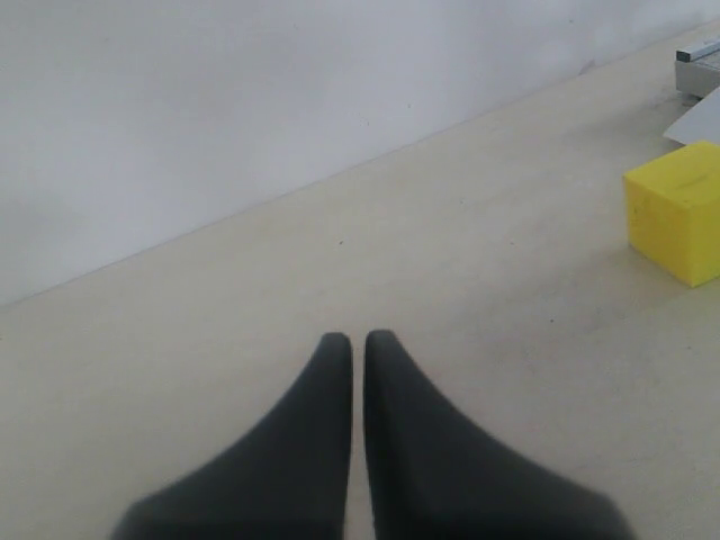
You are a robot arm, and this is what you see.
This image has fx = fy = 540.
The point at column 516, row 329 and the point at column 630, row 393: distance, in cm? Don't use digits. eight centimetres
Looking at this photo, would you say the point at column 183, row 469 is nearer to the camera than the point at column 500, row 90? yes
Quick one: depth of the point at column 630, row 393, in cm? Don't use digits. thirty centimetres
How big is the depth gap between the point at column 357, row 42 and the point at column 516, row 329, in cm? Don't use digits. twenty-four centimetres
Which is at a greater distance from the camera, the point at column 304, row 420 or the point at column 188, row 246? the point at column 188, row 246
